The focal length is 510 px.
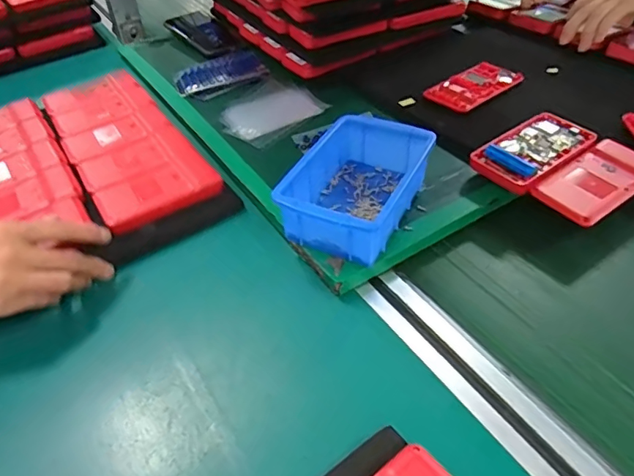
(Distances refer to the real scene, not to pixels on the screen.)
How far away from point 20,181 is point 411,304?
42.2 cm

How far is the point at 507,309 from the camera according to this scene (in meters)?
0.426

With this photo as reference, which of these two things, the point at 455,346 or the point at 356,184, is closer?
the point at 455,346

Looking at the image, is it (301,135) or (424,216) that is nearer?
(424,216)

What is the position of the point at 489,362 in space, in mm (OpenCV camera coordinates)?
(128, 92, 385)

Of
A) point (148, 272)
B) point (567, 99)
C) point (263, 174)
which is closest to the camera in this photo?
point (148, 272)

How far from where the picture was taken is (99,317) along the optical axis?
43.3 cm

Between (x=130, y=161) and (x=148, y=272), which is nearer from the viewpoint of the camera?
(x=148, y=272)

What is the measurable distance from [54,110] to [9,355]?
0.357 meters

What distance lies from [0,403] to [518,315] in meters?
0.411

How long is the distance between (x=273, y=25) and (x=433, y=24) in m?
0.223

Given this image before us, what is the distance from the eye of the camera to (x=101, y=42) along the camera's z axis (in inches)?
33.74

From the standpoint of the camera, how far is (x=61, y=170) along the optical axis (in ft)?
1.800

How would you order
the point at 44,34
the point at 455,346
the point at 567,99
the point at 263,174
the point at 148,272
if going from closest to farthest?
the point at 455,346 → the point at 148,272 → the point at 263,174 → the point at 567,99 → the point at 44,34

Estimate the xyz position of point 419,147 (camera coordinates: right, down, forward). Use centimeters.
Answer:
(9.4, -8.3, 46.7)

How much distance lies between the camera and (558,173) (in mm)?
479

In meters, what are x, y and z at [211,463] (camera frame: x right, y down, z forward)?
(-0.069, 0.148, 0.338)

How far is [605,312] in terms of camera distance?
421mm

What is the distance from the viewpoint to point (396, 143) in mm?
500

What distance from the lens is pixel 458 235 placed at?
0.478m

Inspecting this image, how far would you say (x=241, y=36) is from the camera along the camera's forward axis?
77.8cm

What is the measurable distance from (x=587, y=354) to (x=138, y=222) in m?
0.403

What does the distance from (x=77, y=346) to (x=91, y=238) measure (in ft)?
0.301
